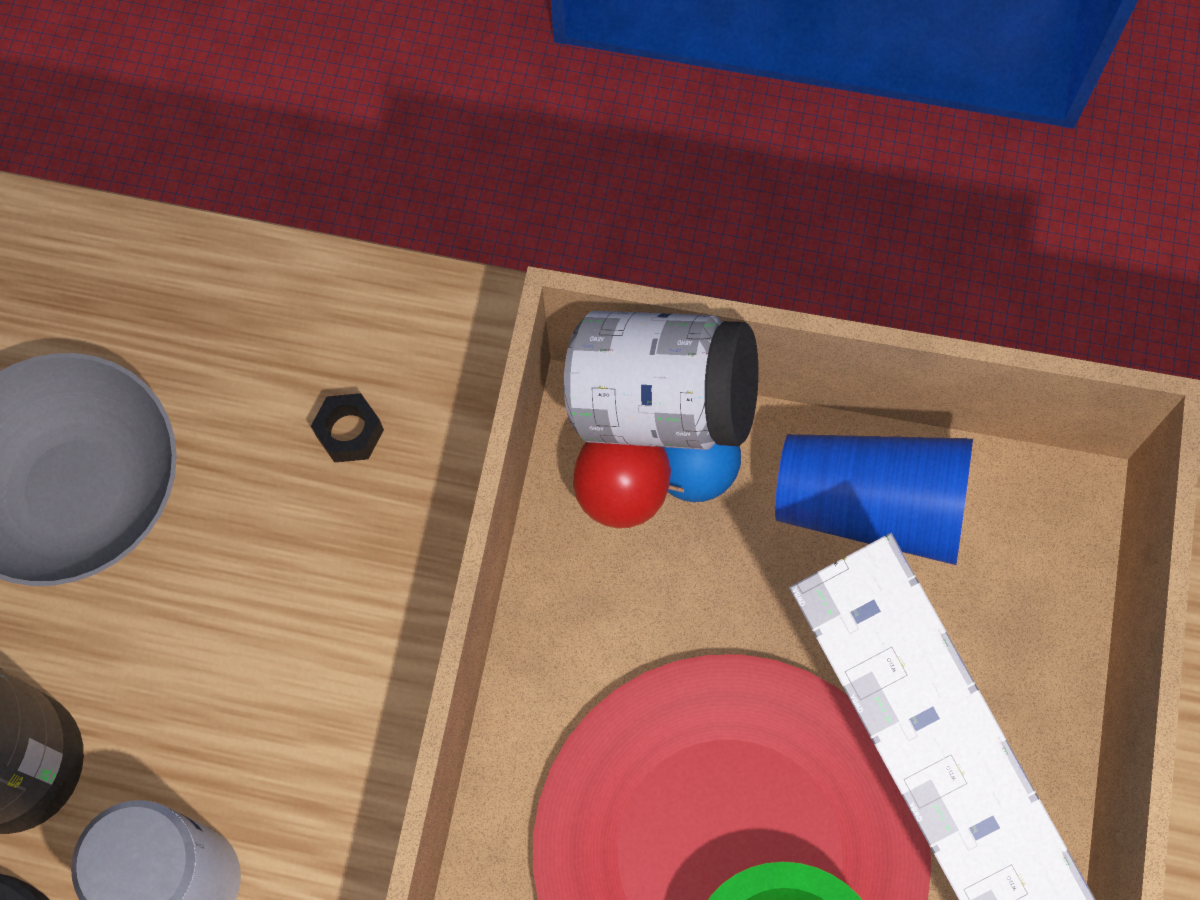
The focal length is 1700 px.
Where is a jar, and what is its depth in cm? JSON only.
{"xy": [661, 380], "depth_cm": 94.1}
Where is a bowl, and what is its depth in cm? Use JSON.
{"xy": [78, 467], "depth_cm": 109.4}
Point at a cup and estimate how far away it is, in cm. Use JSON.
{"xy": [877, 489], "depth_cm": 97.3}
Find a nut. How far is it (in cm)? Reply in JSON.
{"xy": [340, 410], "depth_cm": 109.6}
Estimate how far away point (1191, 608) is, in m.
1.059
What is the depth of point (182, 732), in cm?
104.3
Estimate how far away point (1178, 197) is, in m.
2.041
